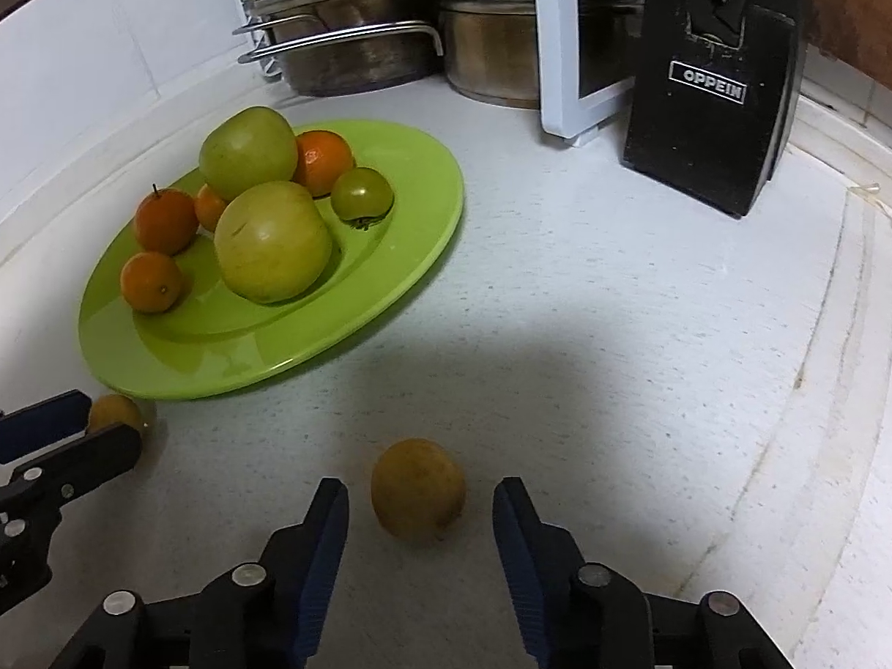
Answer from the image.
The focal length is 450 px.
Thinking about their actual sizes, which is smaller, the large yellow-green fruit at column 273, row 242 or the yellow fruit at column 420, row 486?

yellow fruit

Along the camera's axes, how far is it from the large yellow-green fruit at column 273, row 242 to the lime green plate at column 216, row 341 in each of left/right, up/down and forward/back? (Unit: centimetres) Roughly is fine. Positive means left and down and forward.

3, 4, 2

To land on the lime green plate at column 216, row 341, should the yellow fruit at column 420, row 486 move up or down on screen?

up

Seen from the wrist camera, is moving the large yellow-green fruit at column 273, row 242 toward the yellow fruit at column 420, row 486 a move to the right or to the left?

right

